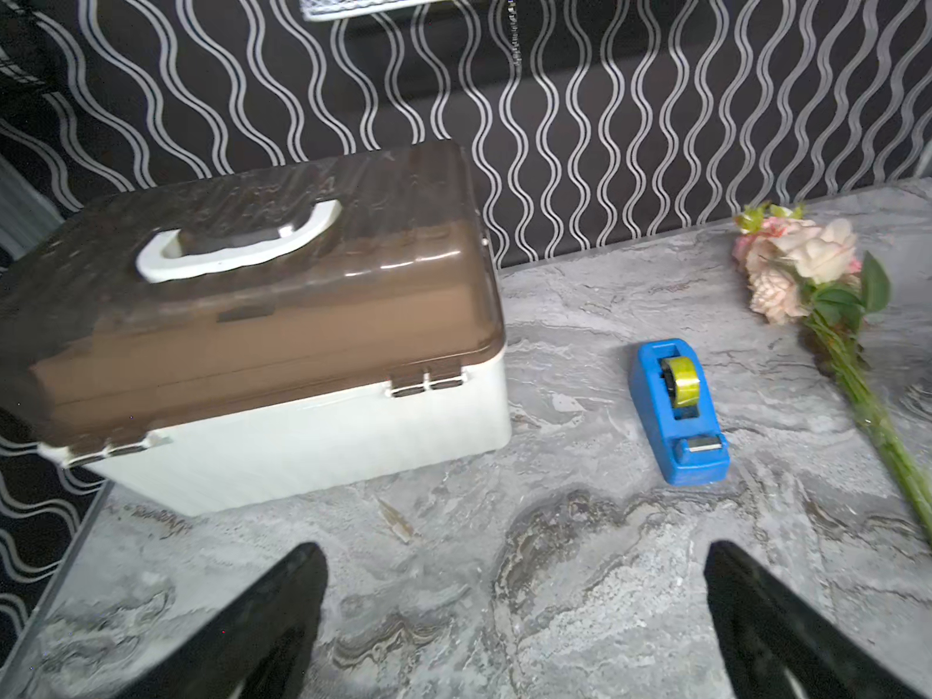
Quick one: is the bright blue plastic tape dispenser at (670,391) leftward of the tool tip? no
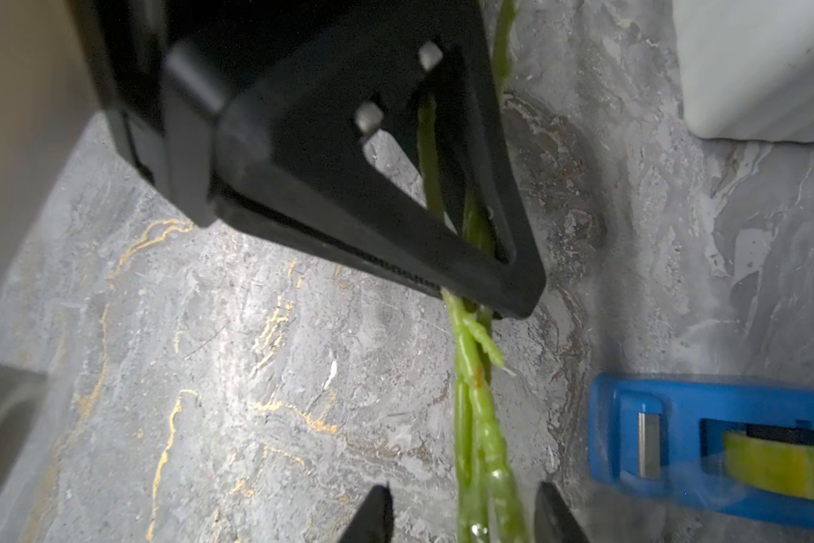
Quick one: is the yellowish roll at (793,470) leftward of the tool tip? no
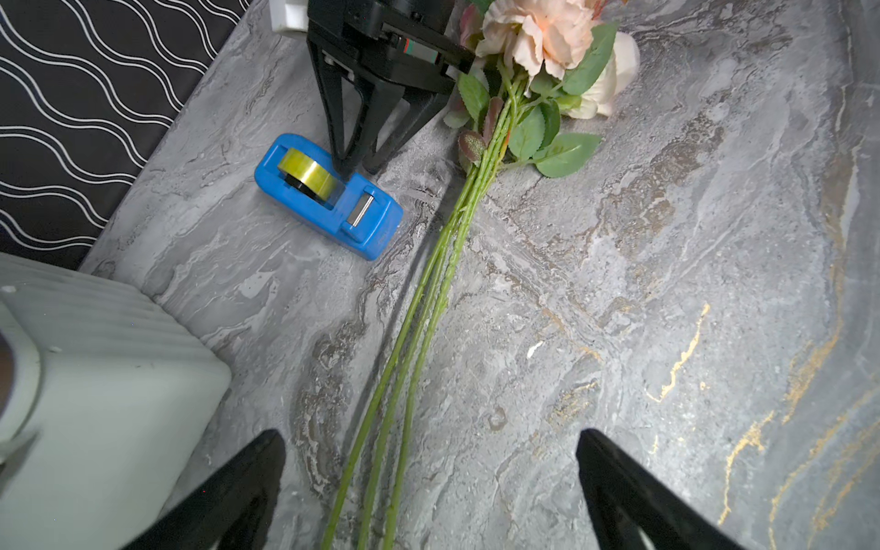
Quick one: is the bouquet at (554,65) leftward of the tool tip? no
